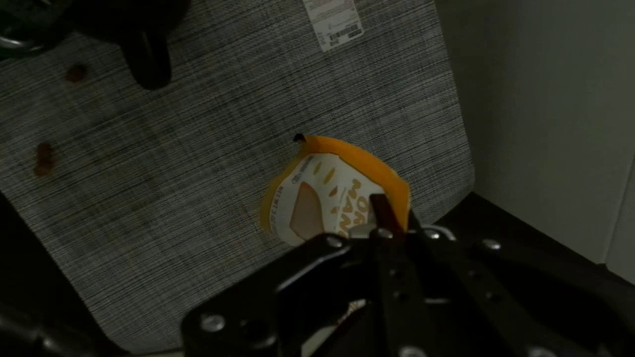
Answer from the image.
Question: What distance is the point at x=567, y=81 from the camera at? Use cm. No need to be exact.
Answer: Close to 34 centimeters.

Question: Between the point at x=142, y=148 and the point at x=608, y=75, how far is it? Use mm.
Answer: About 418 millimeters.

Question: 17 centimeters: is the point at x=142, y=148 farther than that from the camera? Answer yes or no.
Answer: yes

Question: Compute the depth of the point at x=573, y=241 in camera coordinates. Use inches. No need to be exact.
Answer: Close to 14 inches.

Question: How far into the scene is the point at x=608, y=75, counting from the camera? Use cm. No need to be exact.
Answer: Approximately 30 centimeters.

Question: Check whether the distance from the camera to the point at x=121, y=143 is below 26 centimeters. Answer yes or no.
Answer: no

